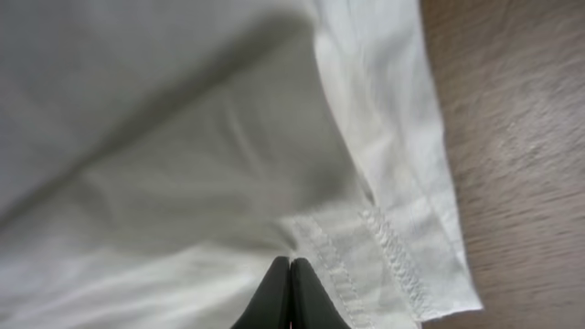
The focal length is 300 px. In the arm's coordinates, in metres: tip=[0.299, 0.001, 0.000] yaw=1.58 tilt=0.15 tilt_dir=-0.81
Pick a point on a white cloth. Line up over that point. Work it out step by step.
White cloth: at (222, 127)
Going straight down, the gripper lands at: (293, 243)
Error right in the image ~ -0.022 m
Error up in the image ~ 0.043 m
Image right, in the arm's axes = (cos(yaw), sin(yaw)) = (cos(1.58), sin(1.58)) = (-0.009, 1.000)
Image up, in the arm's axes = (-sin(yaw), cos(yaw)) = (-1.000, -0.009)
Move = error right * image right + error up * image up = -0.022 * (-0.009, 1.000) + 0.043 * (-1.000, -0.009) = (-0.043, -0.022) m
New position = tip + move = (0.299, 0.001) + (-0.043, -0.022) = (0.256, -0.021) m
Distance to move = sqrt((-0.043)**2 + (-0.022)**2) = 0.048 m
Lined up already (within 0.02 m)? 0.048 >= 0.02, so no
